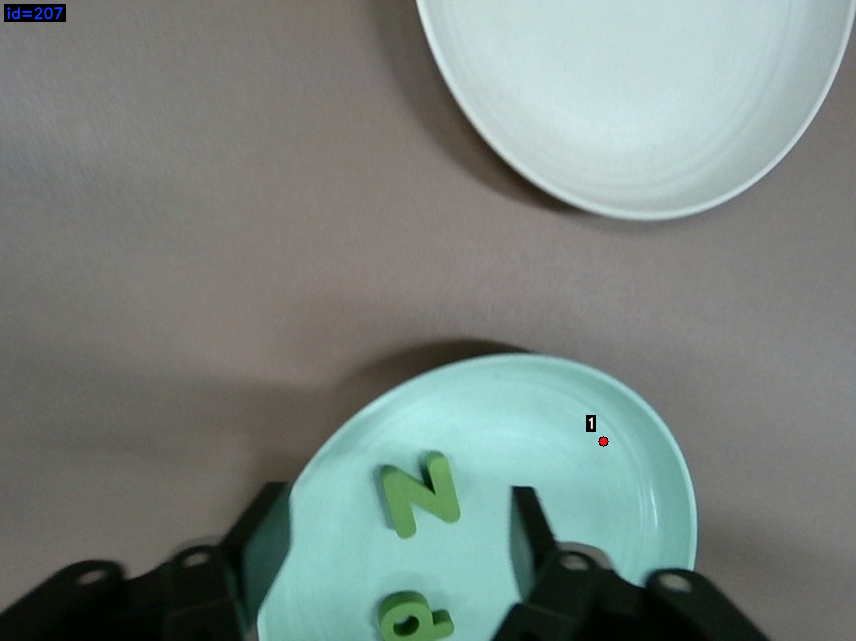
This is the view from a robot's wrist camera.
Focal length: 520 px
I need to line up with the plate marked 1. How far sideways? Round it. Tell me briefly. 0.09 meters right, approximately.
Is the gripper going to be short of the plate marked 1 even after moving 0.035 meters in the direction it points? Yes.
